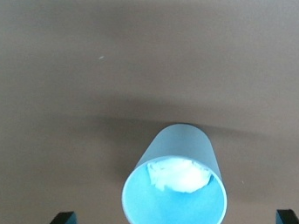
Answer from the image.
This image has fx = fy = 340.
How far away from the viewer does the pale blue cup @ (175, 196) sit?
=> ~30.7 cm
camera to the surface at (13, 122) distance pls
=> ~33.9 cm
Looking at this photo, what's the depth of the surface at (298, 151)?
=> ~29.9 cm
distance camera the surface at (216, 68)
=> ~28.5 cm
